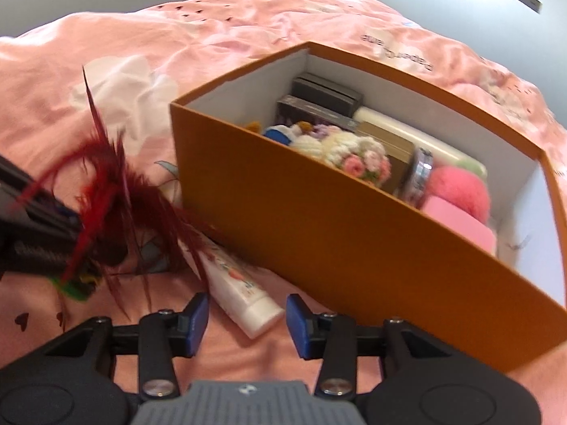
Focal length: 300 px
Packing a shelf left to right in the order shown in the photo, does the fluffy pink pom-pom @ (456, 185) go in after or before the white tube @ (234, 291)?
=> after
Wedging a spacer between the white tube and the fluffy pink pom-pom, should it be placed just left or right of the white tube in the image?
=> right
